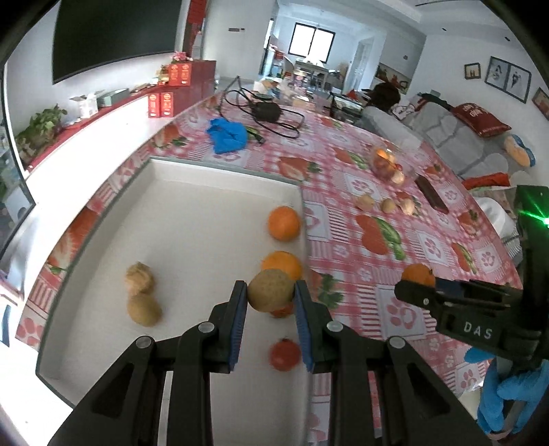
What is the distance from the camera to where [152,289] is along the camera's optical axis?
0.161m

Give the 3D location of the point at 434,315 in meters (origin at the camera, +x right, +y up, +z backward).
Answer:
(0.114, -0.056, -0.104)

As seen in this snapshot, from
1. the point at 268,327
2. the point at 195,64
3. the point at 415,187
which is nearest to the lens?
the point at 268,327

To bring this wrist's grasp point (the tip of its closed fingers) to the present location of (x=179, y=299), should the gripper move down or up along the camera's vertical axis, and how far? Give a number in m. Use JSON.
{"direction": "down", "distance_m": 0.021}

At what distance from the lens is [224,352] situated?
0.218 feet

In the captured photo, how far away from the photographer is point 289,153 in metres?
0.381

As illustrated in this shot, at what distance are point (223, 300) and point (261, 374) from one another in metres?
0.071

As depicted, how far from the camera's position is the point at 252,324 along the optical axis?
16.5 centimetres

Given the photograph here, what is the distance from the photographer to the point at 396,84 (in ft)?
8.873

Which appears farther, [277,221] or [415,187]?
[415,187]

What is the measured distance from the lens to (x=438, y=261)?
0.269 m

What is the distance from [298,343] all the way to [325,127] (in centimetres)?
59.7

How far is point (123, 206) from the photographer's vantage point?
7.73 inches

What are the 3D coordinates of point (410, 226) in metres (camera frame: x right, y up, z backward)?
(0.251, 0.014, -0.314)

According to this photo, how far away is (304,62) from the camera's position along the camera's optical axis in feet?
13.524

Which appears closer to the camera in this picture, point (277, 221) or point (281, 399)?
point (281, 399)

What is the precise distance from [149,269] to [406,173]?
53.8 centimetres

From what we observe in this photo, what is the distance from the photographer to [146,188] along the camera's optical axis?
24.1 cm

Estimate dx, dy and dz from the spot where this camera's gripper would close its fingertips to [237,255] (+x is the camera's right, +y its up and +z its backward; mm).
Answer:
(-31, 13, -76)

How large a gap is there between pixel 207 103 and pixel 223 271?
0.472m

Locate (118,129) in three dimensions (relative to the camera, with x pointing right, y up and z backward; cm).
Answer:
(-132.7, 92.4, -134.1)

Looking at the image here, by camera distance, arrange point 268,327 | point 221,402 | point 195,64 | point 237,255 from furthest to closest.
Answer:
point 195,64 → point 237,255 → point 268,327 → point 221,402

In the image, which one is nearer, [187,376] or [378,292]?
[187,376]

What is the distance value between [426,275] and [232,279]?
0.178 meters

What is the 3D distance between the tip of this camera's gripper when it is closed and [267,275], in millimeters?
21

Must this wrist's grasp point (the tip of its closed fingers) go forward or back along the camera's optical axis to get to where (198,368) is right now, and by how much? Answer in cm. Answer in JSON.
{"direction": "back", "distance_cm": 7.6}

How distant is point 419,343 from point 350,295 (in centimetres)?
11.0
